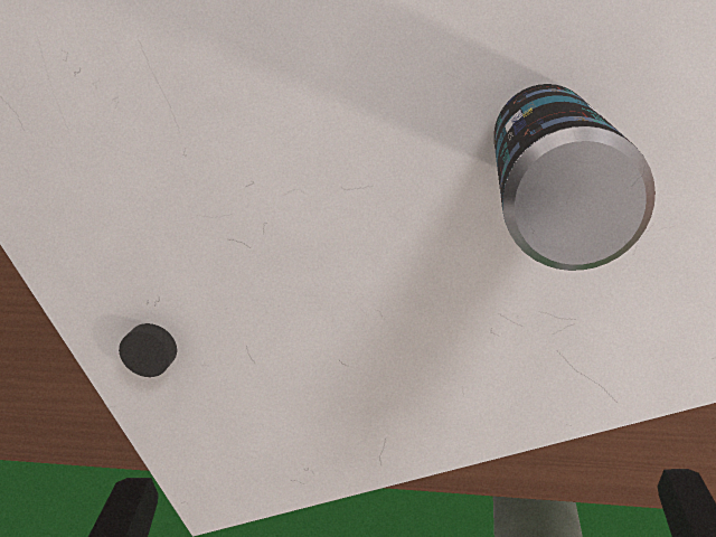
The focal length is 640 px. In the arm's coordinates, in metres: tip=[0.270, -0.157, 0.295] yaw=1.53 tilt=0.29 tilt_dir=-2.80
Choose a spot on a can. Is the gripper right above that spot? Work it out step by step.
Can: pixel (570, 180)
Where the gripper would land: (452, 170)
Offset right in the image ≈ 0.045 m
Offset up in the image ≈ 0.029 m
Image right, in the arm's axes = (cos(yaw), sin(yaw)) = (cos(1.53), sin(1.53)) = (0.041, 0.999)
Image up, in the arm's axes = (-sin(yaw), cos(yaw)) = (-0.999, 0.041)
Move = offset right · image right + offset up · image up = 0.045 · (0.041, 0.999) + 0.029 · (-0.999, 0.041) = (-0.027, 0.046) m
New position = tip + move = (0.270, -0.157) + (-0.027, 0.046) = (0.243, -0.111) m
Length of the move = √((-0.027)² + 0.046²) = 0.053 m
Lined up (within 0.02 m)? 0.053 ≥ 0.02, so no
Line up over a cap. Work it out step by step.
Cap: pixel (148, 350)
Where the gripper would land: (452, 170)
Offset right in the image ≈ -0.194 m
Offset up in the image ≈ -0.119 m
Image right, in the arm's axes = (cos(yaw), sin(yaw)) = (cos(1.53), sin(1.53)) = (0.041, 0.999)
Image up, in the arm's axes = (-sin(yaw), cos(yaw)) = (-0.999, 0.041)
Move = offset right · image right + offset up · image up = -0.194 · (0.041, 0.999) + (-0.119) · (-0.999, 0.041) = (0.111, -0.199) m
New position = tip + move = (0.270, -0.157) + (0.111, -0.199) = (0.381, -0.356) m
Length of the move = √(0.111² + (-0.199)²) = 0.228 m
Lined up before the move (within 0.02 m)? 0.228 ≥ 0.02, so no
